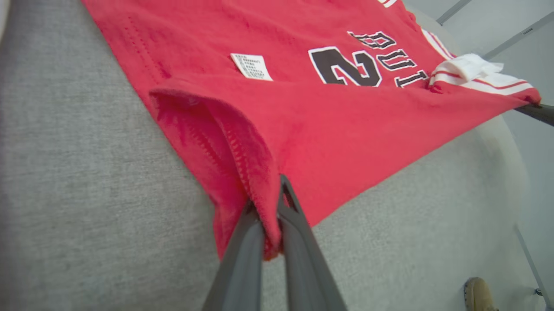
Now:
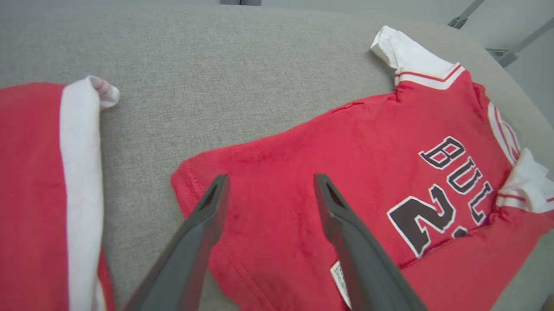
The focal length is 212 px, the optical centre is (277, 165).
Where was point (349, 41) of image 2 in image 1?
out of view
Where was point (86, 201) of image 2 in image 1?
out of view
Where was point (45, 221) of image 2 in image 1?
out of view
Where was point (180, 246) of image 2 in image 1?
on the gripper
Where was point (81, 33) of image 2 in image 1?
out of view
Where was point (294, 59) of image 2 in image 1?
out of view
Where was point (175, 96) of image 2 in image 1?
out of view
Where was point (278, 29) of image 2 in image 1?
out of view
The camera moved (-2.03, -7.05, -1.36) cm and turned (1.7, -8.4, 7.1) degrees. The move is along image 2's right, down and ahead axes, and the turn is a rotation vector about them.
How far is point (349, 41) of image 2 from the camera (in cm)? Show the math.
Same point in image 1: out of view, so can't triangulate
Depth ≈ 30.3 cm
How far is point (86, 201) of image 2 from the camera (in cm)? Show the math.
Same point in image 1: out of view, so can't triangulate
Depth ≈ 11.2 cm
